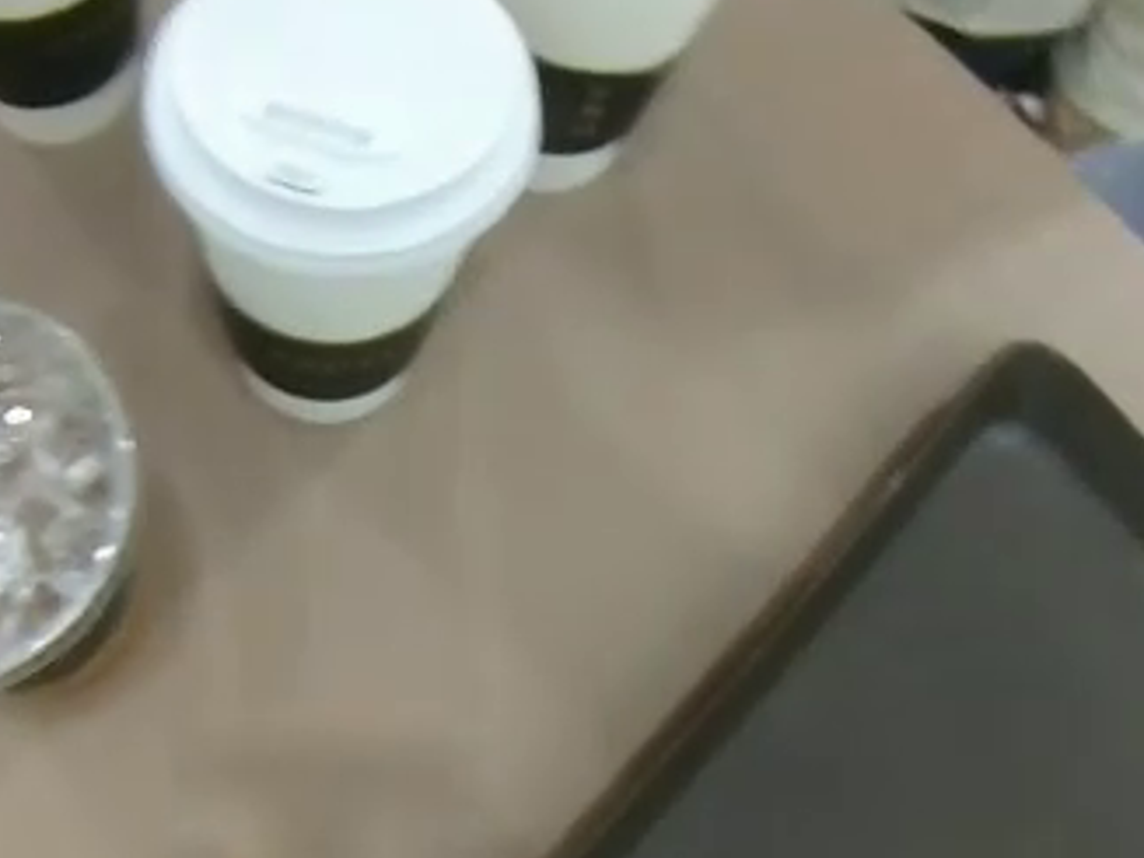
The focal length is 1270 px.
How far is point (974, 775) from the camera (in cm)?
43.7
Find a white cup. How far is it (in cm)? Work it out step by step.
Location: (341, 103)
Edges: (198, 230), (532, 86)
Size in the image = √((532 - 198)² + (230 - 86)²) = 364 px
True size ≈ 8.2 cm
Distance from the camera = focal length × true size / size in the image = 1270 × 8.2 / 364 = 28.6 cm
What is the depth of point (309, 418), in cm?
41.8
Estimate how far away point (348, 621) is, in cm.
40.7
